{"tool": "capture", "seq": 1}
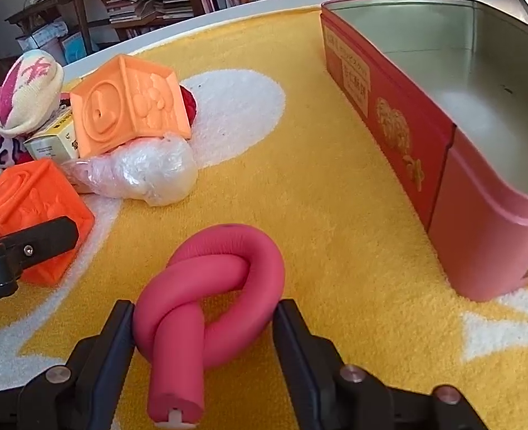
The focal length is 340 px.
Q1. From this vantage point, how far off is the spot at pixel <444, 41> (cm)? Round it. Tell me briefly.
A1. The depth of the spot at pixel <444, 41> is 27 cm.

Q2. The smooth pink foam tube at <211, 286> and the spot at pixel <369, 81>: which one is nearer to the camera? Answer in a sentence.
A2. For the smooth pink foam tube at <211, 286> versus the spot at pixel <369, 81>, closer to the camera is the smooth pink foam tube at <211, 286>.

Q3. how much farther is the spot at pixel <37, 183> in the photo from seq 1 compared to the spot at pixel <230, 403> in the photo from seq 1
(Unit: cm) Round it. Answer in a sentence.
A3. The difference in camera distance, the spot at pixel <37, 183> in the photo from seq 1 minus the spot at pixel <230, 403> in the photo from seq 1, is 3 cm.

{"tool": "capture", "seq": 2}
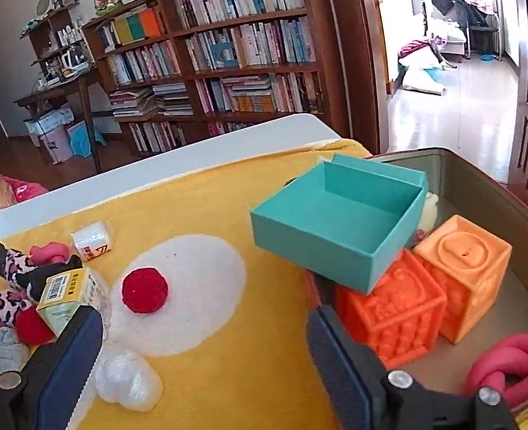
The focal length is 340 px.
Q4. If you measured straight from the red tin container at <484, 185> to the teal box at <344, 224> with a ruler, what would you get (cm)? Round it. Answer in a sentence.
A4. A straight line from the red tin container at <484, 185> to the teal box at <344, 224> would be 15 cm long.

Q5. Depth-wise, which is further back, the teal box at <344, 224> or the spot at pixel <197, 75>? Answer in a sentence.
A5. Between the teal box at <344, 224> and the spot at pixel <197, 75>, the object deeper in the scene is the spot at pixel <197, 75>.

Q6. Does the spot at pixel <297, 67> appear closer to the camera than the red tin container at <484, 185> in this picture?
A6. no

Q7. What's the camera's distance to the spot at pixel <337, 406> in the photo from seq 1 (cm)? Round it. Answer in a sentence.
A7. From where the picture was taken, the spot at pixel <337, 406> in the photo from seq 1 is about 7 cm away.

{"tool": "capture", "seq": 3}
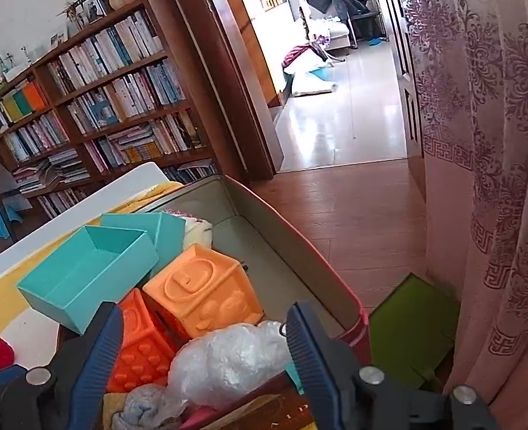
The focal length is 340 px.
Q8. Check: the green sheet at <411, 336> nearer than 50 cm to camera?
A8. no

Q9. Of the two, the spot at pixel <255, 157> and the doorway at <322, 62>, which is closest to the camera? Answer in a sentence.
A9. The nearer to the camera, of the spot at pixel <255, 157> and the doorway at <322, 62>, is the spot at pixel <255, 157>.

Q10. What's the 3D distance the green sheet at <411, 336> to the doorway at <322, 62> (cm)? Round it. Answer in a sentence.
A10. In the real scene, the green sheet at <411, 336> and the doorway at <322, 62> are separated by 277 cm, point to point.

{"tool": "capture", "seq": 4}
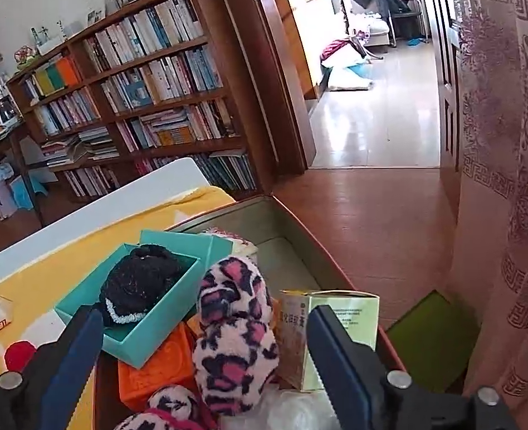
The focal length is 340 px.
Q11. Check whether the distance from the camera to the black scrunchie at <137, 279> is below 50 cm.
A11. yes

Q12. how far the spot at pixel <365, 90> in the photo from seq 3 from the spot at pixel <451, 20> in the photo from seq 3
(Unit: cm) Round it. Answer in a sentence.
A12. The estimated distance from the spot at pixel <451, 20> in the photo from seq 3 to the spot at pixel <365, 90> in the photo from seq 3 is 231 cm.

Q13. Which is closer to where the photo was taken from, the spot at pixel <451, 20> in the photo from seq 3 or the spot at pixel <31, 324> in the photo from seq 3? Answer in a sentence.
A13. Out of the spot at pixel <451, 20> in the photo from seq 3 and the spot at pixel <31, 324> in the photo from seq 3, closest to the camera is the spot at pixel <31, 324> in the photo from seq 3.

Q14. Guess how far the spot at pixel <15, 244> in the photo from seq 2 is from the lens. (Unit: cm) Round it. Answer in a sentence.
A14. The camera is separated from the spot at pixel <15, 244> in the photo from seq 2 by 43 cm.

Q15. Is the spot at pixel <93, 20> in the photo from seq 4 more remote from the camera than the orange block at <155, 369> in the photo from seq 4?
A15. yes

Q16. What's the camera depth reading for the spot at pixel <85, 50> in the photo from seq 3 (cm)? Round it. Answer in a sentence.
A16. The camera sees the spot at pixel <85, 50> in the photo from seq 3 at a depth of 138 cm.

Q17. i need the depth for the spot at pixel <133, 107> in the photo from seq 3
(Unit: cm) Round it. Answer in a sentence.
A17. The depth of the spot at pixel <133, 107> in the photo from seq 3 is 155 cm.

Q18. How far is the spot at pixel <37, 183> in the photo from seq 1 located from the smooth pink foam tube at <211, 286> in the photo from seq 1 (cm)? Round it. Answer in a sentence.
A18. The distance separating the spot at pixel <37, 183> in the photo from seq 1 and the smooth pink foam tube at <211, 286> in the photo from seq 1 is roughly 11 cm.

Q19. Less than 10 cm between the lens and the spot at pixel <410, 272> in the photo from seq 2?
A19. no

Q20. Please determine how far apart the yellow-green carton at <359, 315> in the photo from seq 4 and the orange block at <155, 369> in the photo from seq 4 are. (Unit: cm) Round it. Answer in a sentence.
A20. The vector from the yellow-green carton at <359, 315> in the photo from seq 4 to the orange block at <155, 369> in the photo from seq 4 has a length of 13 cm.

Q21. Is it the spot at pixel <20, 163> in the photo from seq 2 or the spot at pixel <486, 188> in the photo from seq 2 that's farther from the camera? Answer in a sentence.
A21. In terms of distance to the camera, between the spot at pixel <20, 163> in the photo from seq 2 and the spot at pixel <486, 188> in the photo from seq 2 the larger belongs to the spot at pixel <20, 163> in the photo from seq 2.

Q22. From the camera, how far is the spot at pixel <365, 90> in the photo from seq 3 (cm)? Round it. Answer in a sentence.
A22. The range from the camera to the spot at pixel <365, 90> in the photo from seq 3 is 269 cm.

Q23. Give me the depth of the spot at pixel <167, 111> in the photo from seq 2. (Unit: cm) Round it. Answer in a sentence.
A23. In camera coordinates, the spot at pixel <167, 111> in the photo from seq 2 has a depth of 200 cm.

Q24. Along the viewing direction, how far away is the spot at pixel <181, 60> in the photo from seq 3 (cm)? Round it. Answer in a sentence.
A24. The camera sees the spot at pixel <181, 60> in the photo from seq 3 at a depth of 136 cm.

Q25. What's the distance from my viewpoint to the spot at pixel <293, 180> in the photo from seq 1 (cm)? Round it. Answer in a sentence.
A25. The picture puts the spot at pixel <293, 180> in the photo from seq 1 at a depth of 19 cm.

